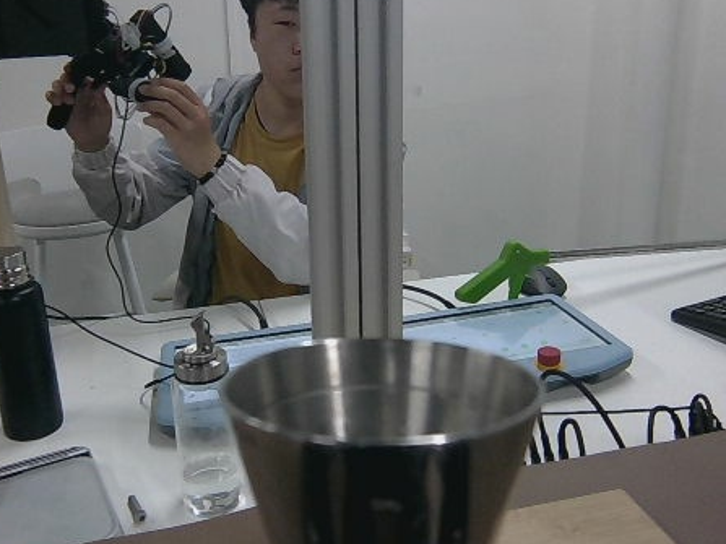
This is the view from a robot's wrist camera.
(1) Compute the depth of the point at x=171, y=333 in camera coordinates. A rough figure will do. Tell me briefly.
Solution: That's 1.2 meters.
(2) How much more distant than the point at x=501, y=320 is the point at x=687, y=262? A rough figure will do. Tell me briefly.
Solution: Around 0.3 meters deeper.
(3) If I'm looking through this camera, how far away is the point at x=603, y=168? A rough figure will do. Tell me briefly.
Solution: It's roughly 2.8 meters from the lens.
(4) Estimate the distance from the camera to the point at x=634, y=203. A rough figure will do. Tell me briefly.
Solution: It's roughly 2.6 meters from the lens.
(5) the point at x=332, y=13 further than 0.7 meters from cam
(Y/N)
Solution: N
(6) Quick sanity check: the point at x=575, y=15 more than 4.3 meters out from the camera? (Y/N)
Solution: N
